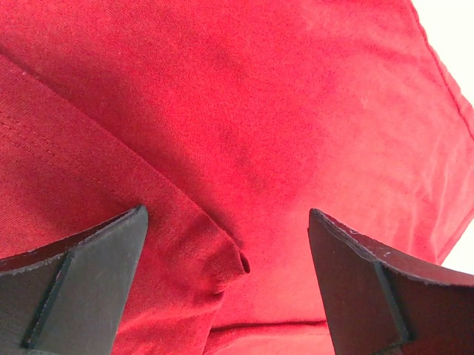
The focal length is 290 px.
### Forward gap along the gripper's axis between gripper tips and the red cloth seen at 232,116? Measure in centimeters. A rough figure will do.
~4 cm

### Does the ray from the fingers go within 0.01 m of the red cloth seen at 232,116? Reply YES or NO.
NO

